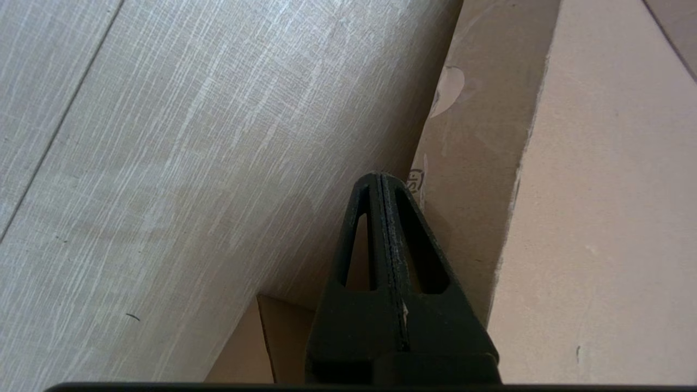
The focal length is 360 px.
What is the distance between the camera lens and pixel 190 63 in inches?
5.93

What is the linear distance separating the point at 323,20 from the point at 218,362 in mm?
194

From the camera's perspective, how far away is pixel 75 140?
14.4cm

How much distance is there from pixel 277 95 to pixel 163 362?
0.525 ft

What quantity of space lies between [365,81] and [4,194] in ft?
0.546

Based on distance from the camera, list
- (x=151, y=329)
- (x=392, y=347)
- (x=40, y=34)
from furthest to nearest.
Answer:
(x=151, y=329) → (x=40, y=34) → (x=392, y=347)

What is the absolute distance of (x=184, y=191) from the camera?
0.168 meters

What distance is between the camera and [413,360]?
64 millimetres

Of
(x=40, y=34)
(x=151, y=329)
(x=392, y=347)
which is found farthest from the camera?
(x=151, y=329)

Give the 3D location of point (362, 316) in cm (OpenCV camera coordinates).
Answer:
(0.3, 2.5, 7.5)

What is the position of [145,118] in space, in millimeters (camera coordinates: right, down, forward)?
(-89, -36, 151)

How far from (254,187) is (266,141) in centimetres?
2.4

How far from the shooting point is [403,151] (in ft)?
0.682

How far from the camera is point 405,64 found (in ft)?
0.622

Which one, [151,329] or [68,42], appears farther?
[151,329]

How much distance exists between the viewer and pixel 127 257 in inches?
6.63

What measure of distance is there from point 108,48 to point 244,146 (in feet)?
0.214

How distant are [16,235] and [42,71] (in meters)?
0.071

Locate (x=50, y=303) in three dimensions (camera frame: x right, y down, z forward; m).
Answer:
(-0.141, 0.048, 0.163)

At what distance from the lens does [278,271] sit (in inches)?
7.97

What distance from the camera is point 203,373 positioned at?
0.681ft

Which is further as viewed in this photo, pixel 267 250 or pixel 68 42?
pixel 267 250

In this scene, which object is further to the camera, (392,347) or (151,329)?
(151,329)
